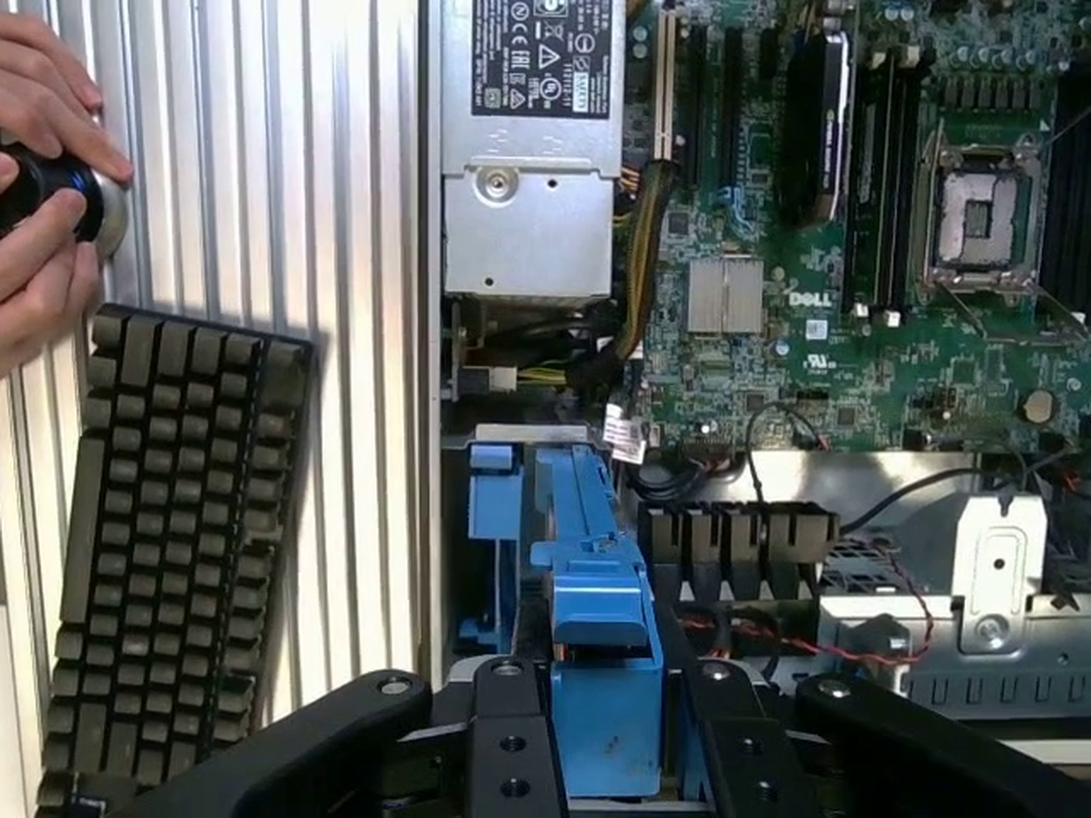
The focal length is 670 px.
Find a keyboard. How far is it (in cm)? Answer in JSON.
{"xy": [171, 563], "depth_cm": 39.9}
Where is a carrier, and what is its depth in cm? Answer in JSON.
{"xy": [606, 631], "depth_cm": 11.8}
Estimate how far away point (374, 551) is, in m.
0.437
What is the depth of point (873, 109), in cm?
38.0
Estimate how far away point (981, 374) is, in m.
0.418
